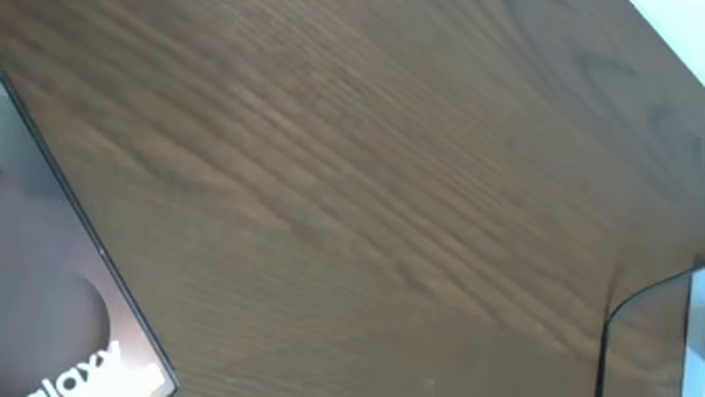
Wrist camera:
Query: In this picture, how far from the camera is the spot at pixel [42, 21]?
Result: 29.8 cm or so.
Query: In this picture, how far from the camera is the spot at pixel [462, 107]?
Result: 47.7 cm or so.
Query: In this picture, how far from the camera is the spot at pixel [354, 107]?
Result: 41.0 cm or so.
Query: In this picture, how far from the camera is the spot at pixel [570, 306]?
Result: 54.2 cm or so.
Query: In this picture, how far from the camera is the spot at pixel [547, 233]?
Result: 53.0 cm or so.
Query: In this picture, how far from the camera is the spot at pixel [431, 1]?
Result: 46.7 cm or so.
